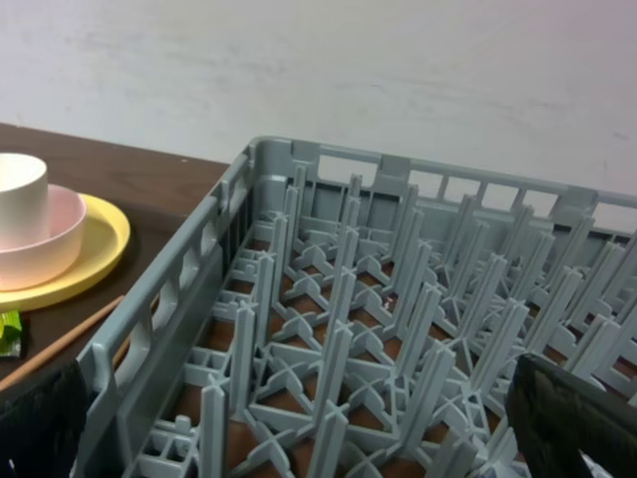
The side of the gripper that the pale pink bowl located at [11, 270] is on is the left.
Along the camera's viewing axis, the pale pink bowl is 33 cm out.
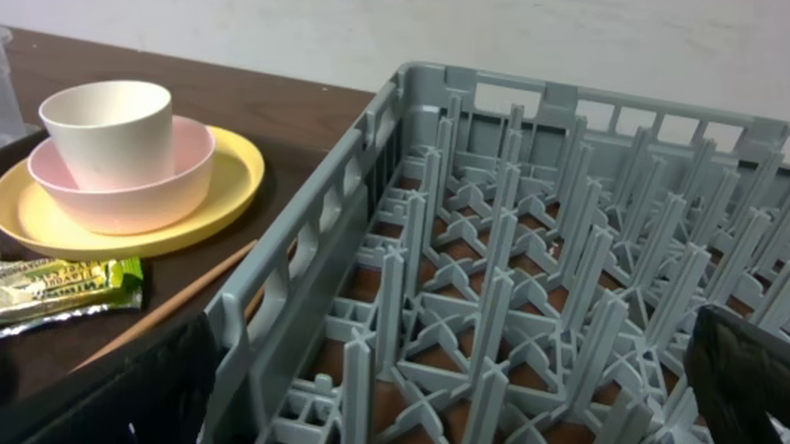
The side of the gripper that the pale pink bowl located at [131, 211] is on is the left.
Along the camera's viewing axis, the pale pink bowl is 33 cm out.
